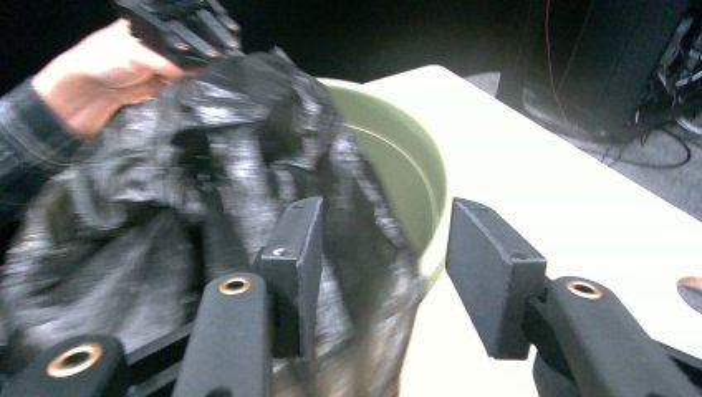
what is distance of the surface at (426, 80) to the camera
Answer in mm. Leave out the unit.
670
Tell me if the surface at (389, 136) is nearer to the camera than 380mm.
Yes.
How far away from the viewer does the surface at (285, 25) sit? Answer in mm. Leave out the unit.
1116
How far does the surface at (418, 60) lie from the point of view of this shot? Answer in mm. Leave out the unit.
1454
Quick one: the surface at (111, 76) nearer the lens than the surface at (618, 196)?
Yes.
